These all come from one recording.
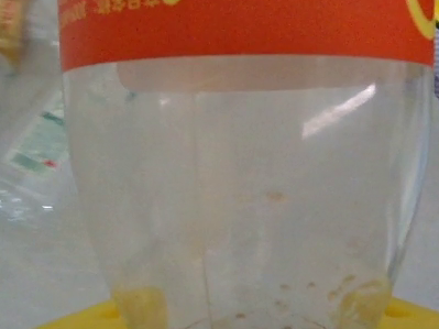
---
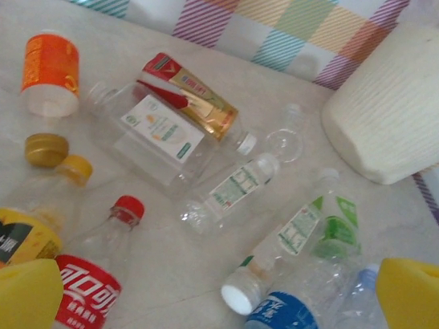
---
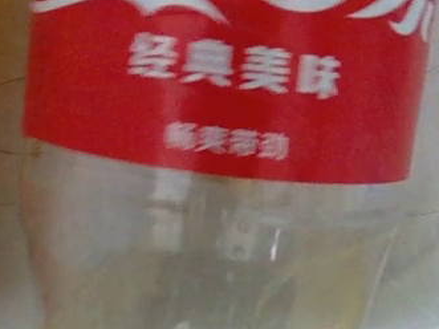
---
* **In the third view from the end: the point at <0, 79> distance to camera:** 29.0 cm
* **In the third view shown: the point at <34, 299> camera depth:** 12.7 cm
